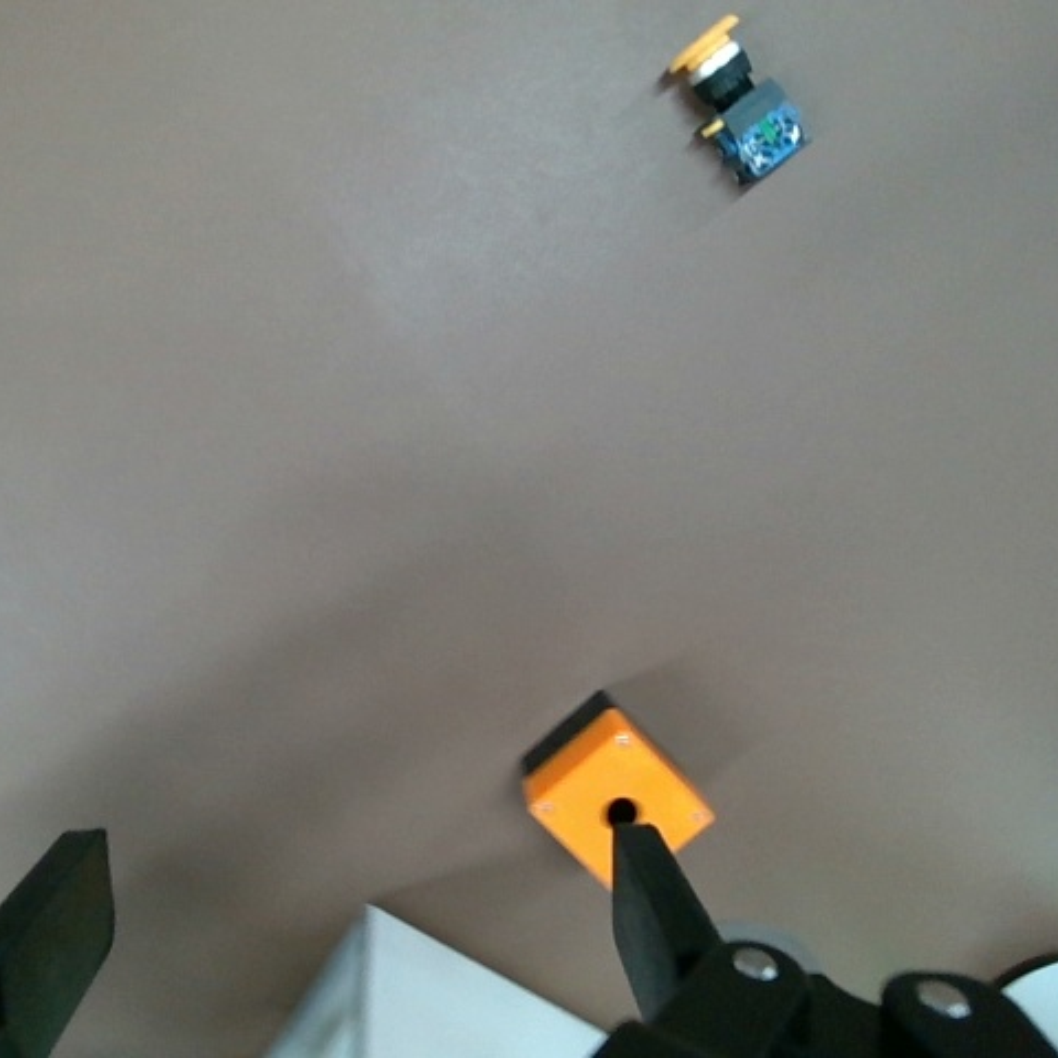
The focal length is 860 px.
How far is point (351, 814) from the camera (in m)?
0.551
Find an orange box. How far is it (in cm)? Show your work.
Position in the image: (596, 772)
Edges: (559, 841), (659, 752)
Span in pixels = sqrt((659 - 559)^2 + (841 - 752)^2) = 134 px
Real span ≈ 7.7 cm
Distance from the camera = focal length * real span / span in pixels = 860 * 7.7 / 134 = 49.4 cm
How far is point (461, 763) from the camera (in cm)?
54.3
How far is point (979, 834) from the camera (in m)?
0.554
